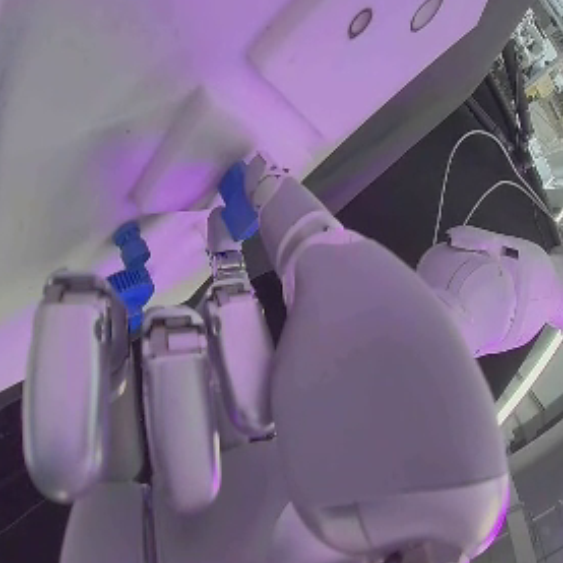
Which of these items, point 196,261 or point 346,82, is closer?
point 346,82

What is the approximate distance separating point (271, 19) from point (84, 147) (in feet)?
0.22

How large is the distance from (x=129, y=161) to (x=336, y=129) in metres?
0.14

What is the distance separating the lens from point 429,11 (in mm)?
103

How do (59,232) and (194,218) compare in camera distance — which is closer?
(59,232)

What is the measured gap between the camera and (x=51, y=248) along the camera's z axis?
87mm

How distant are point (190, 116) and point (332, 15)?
0.06m

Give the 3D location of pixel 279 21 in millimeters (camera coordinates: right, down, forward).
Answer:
(-1, -70, 76)

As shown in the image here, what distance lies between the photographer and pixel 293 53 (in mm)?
87

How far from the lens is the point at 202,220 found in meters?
0.18

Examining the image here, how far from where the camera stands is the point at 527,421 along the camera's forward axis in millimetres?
2160

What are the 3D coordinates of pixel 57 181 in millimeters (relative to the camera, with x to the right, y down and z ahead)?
(-72, -25, 68)

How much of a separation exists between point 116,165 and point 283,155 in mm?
101

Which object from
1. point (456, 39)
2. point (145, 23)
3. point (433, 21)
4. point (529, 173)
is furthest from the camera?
point (529, 173)

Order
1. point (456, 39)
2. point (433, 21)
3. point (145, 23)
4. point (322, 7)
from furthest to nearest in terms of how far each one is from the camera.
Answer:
point (456, 39) → point (433, 21) → point (322, 7) → point (145, 23)

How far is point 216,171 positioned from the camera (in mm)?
125

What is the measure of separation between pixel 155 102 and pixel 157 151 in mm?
21

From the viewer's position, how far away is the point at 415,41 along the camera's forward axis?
12.8cm

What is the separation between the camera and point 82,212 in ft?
0.29

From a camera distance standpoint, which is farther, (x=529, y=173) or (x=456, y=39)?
(x=529, y=173)

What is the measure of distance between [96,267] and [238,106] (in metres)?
0.10

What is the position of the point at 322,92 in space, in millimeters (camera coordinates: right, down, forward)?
(20, -75, 122)

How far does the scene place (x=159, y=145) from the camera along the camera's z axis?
0.305 ft
